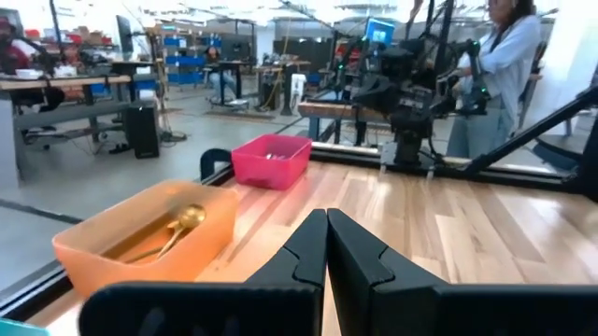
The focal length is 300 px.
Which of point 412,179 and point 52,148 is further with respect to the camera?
point 52,148

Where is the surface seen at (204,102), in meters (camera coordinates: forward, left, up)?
(5.946, 1.909, 1.350)

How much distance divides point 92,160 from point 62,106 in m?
0.62

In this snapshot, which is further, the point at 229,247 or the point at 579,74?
the point at 579,74

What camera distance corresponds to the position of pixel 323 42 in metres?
4.82

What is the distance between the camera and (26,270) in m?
1.68

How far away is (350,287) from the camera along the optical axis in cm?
7.4

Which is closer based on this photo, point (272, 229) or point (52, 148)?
point (272, 229)

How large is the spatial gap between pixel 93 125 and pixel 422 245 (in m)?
4.39

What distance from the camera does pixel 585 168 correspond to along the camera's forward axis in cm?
62.4

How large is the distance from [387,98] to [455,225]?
248mm

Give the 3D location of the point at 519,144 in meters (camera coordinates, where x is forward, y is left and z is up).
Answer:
(0.645, -0.469, 0.057)

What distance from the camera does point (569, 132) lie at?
2522mm

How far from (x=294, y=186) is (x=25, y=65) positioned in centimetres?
338.7

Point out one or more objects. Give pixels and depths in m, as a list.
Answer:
- gold spoon (177,227): 0.431 m
- person (510,56): 1.578 m

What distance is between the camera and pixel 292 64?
4978 mm

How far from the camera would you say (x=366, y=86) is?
0.56 meters

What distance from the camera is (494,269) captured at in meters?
0.39
